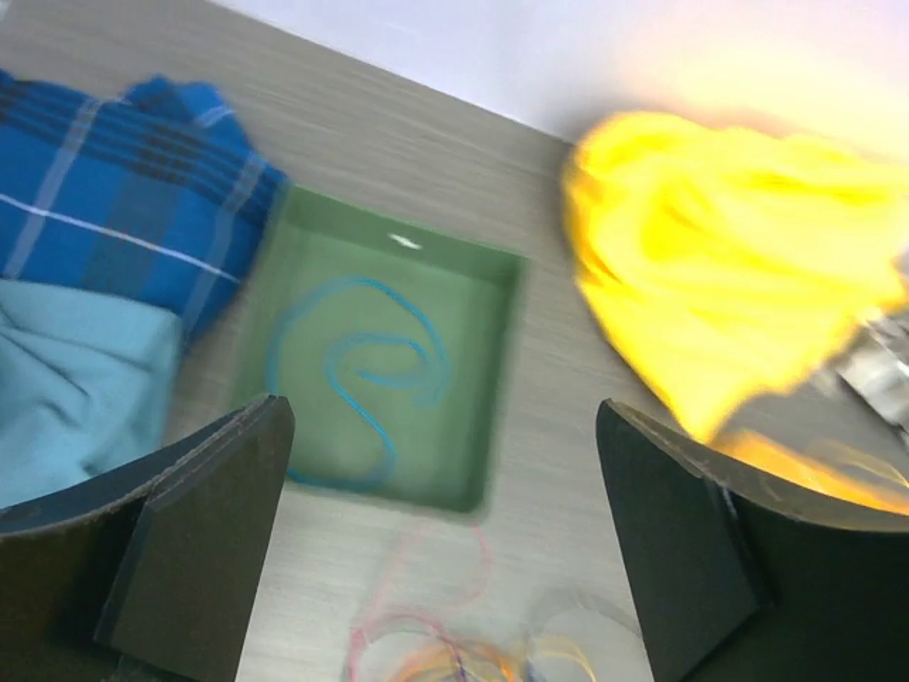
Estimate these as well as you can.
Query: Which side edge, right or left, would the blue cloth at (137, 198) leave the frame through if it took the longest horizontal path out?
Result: right
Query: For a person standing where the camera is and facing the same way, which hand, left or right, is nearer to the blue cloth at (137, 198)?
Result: left
